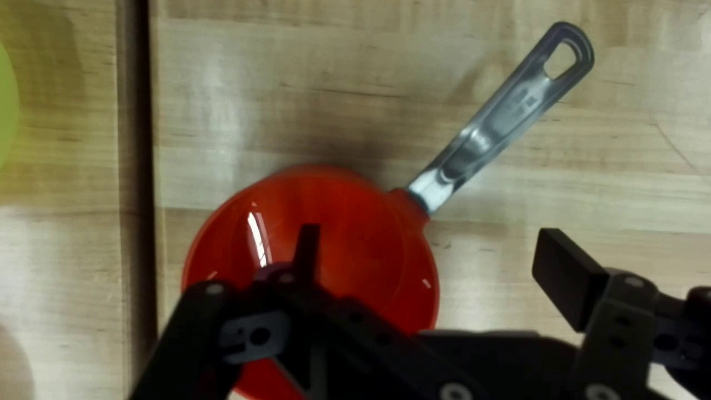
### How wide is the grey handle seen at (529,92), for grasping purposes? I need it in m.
About 0.016 m.

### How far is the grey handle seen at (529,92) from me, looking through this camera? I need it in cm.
13.6 cm or so.

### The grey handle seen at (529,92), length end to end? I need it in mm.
Around 80 mm long.

